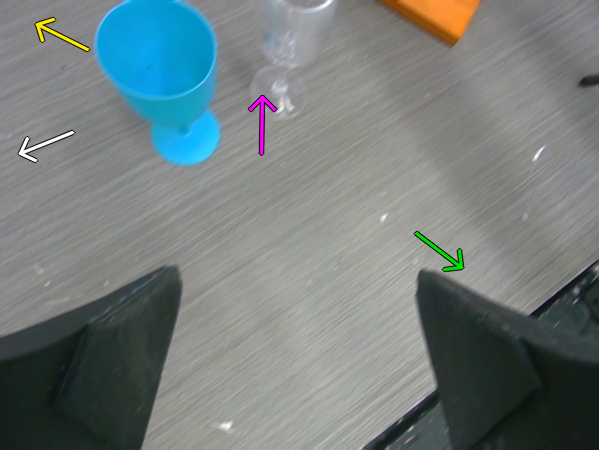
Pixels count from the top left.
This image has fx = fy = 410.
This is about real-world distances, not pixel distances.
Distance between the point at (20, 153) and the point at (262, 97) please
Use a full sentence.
A string stretched from the point at (20, 153) to the point at (262, 97) would measure 265 mm.
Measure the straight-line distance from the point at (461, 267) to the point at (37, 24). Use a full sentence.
The point at (37, 24) lies at a distance from the point at (461, 267) of about 556 mm.
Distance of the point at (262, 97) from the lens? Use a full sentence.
The point at (262, 97) lies at roughly 472 mm from the camera.
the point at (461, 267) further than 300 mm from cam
Yep
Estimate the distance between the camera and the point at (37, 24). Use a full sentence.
The z-distance from the camera to the point at (37, 24) is 452 mm.
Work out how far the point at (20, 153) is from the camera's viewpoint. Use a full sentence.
The point at (20, 153) is at a depth of 423 mm.
